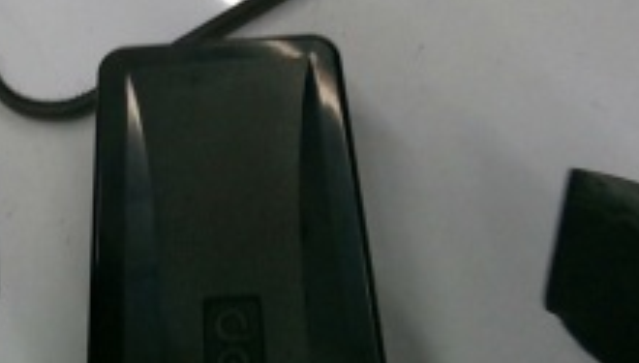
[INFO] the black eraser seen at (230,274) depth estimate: 10.8 cm
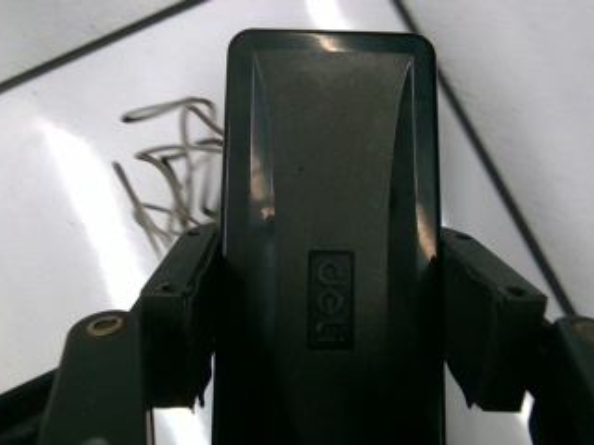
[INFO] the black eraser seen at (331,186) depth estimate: 7.9 cm
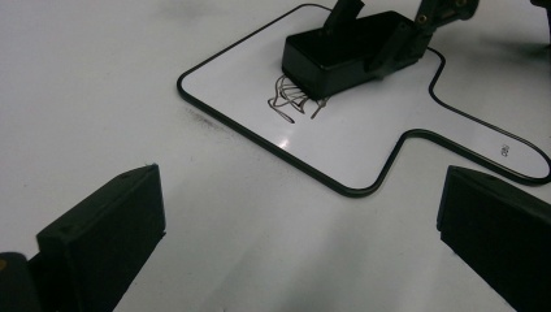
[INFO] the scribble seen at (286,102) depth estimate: 20.8 cm
